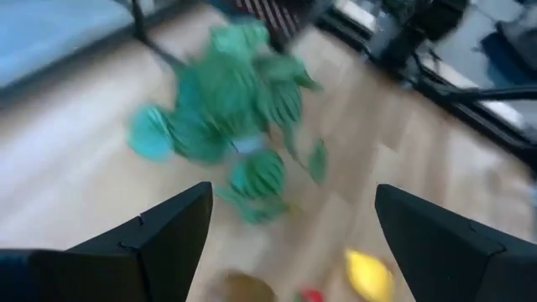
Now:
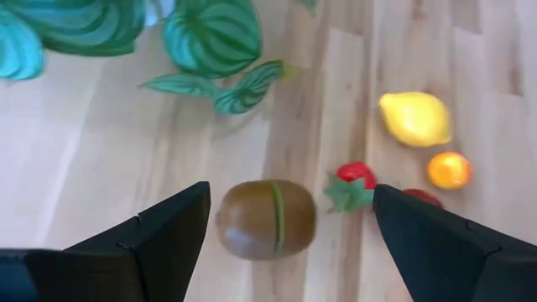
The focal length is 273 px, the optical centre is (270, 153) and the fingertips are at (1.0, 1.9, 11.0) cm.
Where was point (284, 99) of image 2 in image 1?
[286, 228]
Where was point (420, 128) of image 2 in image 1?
[371, 287]
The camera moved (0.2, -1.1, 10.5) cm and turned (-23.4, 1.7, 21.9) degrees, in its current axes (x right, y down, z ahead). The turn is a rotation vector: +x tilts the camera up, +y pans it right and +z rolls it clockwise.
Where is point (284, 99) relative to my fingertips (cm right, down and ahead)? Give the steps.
Match in image 1: (286, 228)
Lens distortion: small
Corrected for the turn = (286, 228) rotated by (23.4, -1.7, -21.9) degrees = (283, 107)
Parallax in y = 107 − 99 = 8 px, too small to triangulate
Estimated depth ≈ 23.0 cm
Right of the camera = (x − centre x) × depth ÷ focal length = (284 − 270) × 23.0 ÷ 273 = 1.2 cm
Down from the camera = (y − centre y) × depth ÷ focal length = (99 − 153) × 23.0 ÷ 273 = -4.5 cm
From the fingertips = (right, down, depth) − fingertips = (1.2, -4.5, 23.0) − (1.0, 1.9, 11.0) = (0.2, -6.4, 12.0) cm
Would the fingertips close on that exact spot? no
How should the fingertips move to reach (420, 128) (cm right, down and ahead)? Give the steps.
Match in image 1: (371, 287)
Lens distortion: small
Corrected for the turn = (371, 287) rotated by (23.4, -1.7, -21.9) degrees = (373, 128)
Parallax in x = 373 − 420 = -47 px
Pixels from centre = 373 − 270 = 103 px
Depth = (focal length × move right − pixels from centre × move ahead) ÷ parallax = (273 × 0.2 − 103 × 10.5) ÷ (-47) = (54.6 − 1081.5) ÷ (-47) = -1026.9 ÷ (-47) = 21.8 cm
Right of the camera ≈ 12.1 cm
Down from the camera ≈ -2.0 cm
From the fingertips = (right, down, depth) − fingertips = (12.1, -2.0, 21.8) − (1.0, 1.9, 11.0) = (11.1, -3.9, 10.8) cm
Would the fingertips close on that exact spot? no
